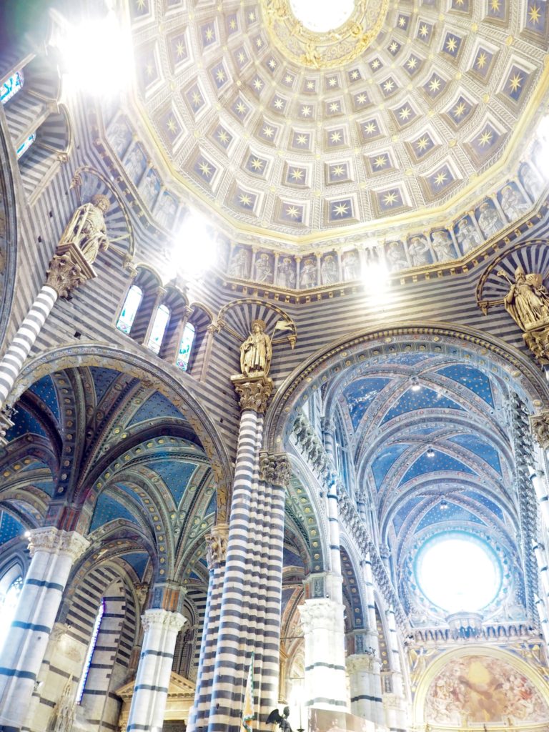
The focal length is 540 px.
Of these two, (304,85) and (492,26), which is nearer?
(492,26)

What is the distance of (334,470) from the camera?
19828 millimetres

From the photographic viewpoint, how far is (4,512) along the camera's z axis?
22500 millimetres

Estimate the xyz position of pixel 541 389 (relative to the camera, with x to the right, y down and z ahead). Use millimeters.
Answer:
(6985, 608, 14125)

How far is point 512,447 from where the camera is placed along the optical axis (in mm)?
22547

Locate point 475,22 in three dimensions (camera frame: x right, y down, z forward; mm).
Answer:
(7102, -12167, 19125)

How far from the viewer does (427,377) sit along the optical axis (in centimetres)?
2364

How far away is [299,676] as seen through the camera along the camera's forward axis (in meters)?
26.1

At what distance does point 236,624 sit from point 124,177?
495 inches

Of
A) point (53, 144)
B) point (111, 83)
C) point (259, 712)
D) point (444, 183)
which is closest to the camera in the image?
point (259, 712)

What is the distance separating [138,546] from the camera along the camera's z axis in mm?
23266

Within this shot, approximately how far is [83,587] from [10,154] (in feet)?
59.8

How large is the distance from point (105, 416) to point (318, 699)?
10.2 metres

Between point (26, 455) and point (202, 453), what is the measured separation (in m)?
5.85

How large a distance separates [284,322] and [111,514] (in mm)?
10665

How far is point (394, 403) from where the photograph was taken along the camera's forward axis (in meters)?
24.9

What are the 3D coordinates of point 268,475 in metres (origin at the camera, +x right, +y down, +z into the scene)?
(-0.16, 2.89, 14.33)

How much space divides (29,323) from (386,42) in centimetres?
1819

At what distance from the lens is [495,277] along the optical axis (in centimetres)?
1677

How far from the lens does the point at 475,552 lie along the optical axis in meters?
31.0

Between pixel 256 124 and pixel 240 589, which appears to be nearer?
pixel 240 589

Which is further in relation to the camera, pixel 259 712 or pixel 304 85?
pixel 304 85

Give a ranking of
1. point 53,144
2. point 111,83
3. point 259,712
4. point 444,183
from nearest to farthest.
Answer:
point 259,712
point 53,144
point 111,83
point 444,183
